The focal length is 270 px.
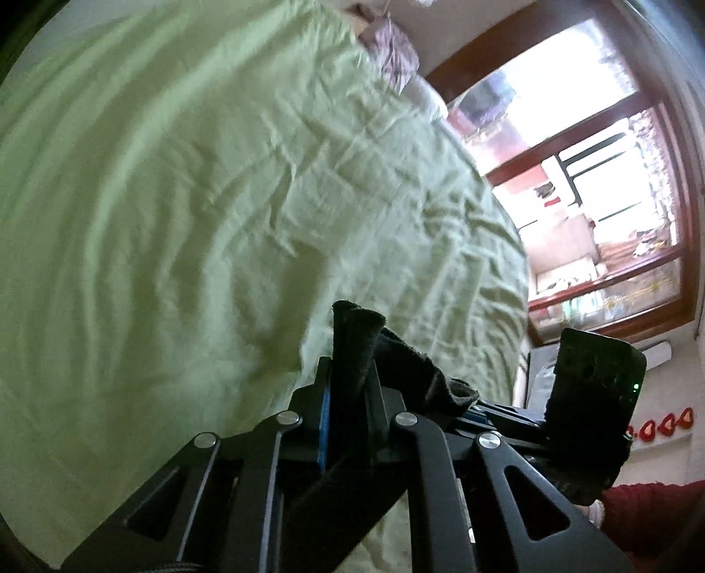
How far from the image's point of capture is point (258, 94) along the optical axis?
17.5 cm

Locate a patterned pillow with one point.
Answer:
(396,49)

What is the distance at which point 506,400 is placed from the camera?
0.957 ft

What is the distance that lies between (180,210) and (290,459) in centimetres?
13.9

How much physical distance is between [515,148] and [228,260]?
110.79 inches

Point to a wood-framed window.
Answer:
(595, 176)

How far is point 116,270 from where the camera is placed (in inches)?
3.99

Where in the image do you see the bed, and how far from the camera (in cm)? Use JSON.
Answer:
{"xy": [198, 198], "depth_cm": 13.6}

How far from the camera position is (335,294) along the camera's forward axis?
18.3cm

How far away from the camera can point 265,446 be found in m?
0.064

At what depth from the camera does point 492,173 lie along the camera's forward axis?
222.7 centimetres

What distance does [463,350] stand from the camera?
261 mm

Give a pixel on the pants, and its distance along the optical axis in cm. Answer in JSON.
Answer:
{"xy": [357, 343], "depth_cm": 10.5}

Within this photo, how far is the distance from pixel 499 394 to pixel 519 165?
8.876 ft

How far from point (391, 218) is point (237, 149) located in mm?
146

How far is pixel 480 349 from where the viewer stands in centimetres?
28.1

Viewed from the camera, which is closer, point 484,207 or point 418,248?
point 418,248

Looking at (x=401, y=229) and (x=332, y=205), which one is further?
(x=401, y=229)

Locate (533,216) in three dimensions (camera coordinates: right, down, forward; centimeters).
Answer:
(209.0, -90.3, 242.1)

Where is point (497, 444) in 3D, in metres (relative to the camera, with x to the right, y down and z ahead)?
(0.044, 0.043, 0.062)

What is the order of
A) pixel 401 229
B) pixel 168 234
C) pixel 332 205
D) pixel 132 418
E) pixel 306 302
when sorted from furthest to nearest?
pixel 401 229
pixel 332 205
pixel 306 302
pixel 168 234
pixel 132 418
